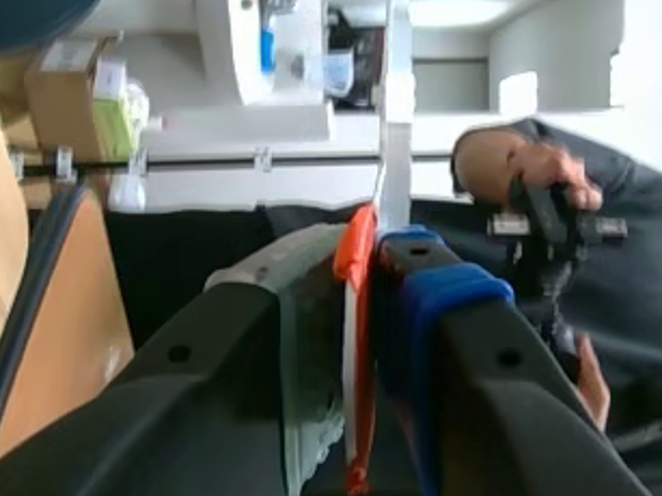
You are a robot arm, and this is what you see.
- By how much does the camera's distance to point x=561, y=50 exceed its distance to point x=162, y=85?
- 0.4 meters
- Estimate the camera's range to point x=658, y=26.
- 2.5 meters
- Let me check the distance from point x=158, y=89 to point x=658, y=26.
- 1.5 meters
- Which object has the greater depth, point x=63, y=113 or point x=359, y=33?
- point x=359, y=33
- quick q: point x=279, y=67 under 2 meters from the cam?
- no
